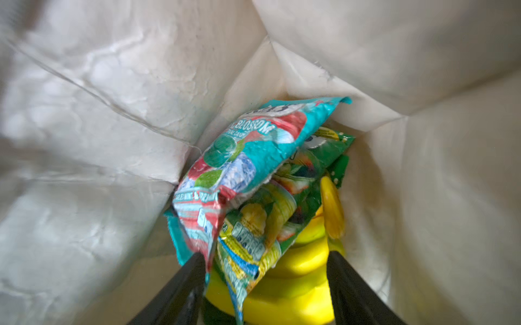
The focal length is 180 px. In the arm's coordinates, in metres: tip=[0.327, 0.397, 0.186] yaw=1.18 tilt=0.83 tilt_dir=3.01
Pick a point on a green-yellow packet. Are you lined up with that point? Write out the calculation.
Green-yellow packet: pixel (262, 225)
Spot straight below the gripper: (285, 247)
Gap right in the picture ≈ -0.016 m
Gap up in the picture ≈ 0.016 m
Picture right, in the arm's axes = (cos(yaw), sin(yaw)) = (cos(1.18), sin(1.18)) = (0.381, 0.925)
Picture up, in the arm's axes = (-sin(yaw), cos(yaw)) = (-0.925, 0.381)
Move = gap right × picture right + gap up × picture up = -0.016 × (0.381, 0.925) + 0.016 × (-0.925, 0.381) = (-0.021, -0.009) m
Target = tip + move = (0.327, 0.397) + (-0.021, -0.009) = (0.306, 0.388) m
Distance to move = √((-0.021)² + (-0.009)²) = 0.023 m
Lined up (within 0.02 m)? 0.023 ≥ 0.02, so no
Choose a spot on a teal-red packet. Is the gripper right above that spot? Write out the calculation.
Teal-red packet: pixel (239, 166)
Spot straight below the gripper: (285, 247)
Gap right in the picture ≈ -0.019 m
Gap up in the picture ≈ 0.052 m
Picture right, in the arm's axes = (cos(yaw), sin(yaw)) = (cos(1.18), sin(1.18)) = (0.381, 0.925)
Picture up, in the arm's axes = (-sin(yaw), cos(yaw)) = (-0.925, 0.381)
Move = gap right × picture right + gap up × picture up = -0.019 × (0.381, 0.925) + 0.052 × (-0.925, 0.381) = (-0.055, 0.002) m
Target = tip + move = (0.327, 0.397) + (-0.055, 0.002) = (0.272, 0.399) m
Distance to move = √((-0.055)² + 0.002²) = 0.055 m
Lined up (within 0.02 m)? 0.055 ≥ 0.02, so no
